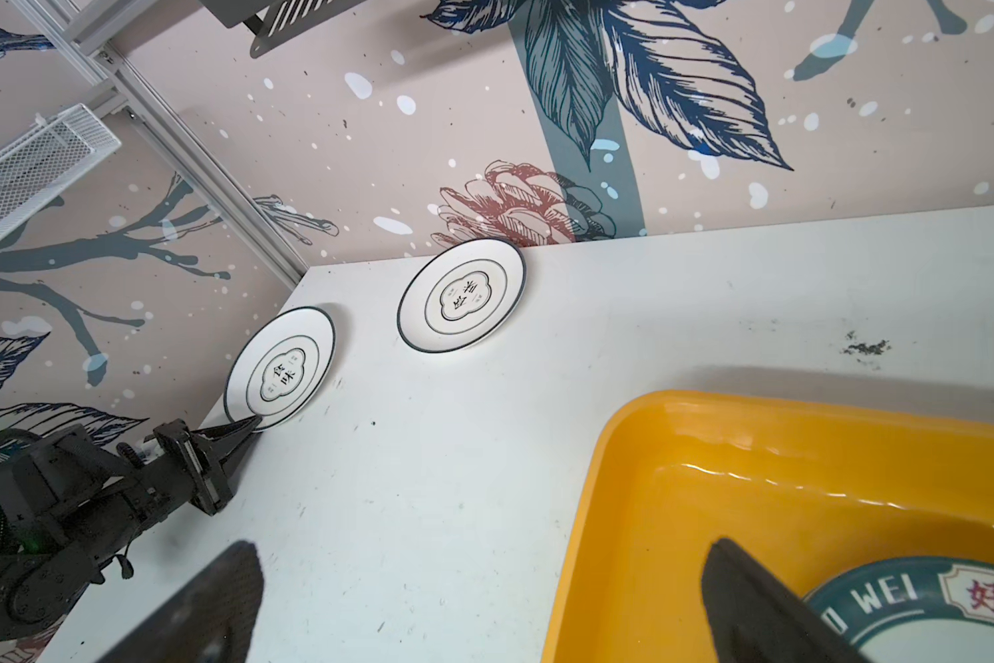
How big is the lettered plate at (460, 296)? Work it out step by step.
Actual span ≈ 18.3 cm
Edges: (400, 332), (523, 258)
Span in the image = √((523 - 400)² + (332 - 258)²) = 144 px
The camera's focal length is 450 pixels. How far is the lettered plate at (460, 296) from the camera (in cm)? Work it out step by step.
Distance = focal length × actual span / span in the image = 450 × 18.3 / 144 = 57.2 cm
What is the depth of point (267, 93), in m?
0.58
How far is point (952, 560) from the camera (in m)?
0.22
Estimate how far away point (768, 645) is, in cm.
7.3
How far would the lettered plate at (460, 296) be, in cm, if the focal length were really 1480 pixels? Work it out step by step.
Distance = focal length × actual span / span in the image = 1480 × 18.3 / 144 = 188.1 cm
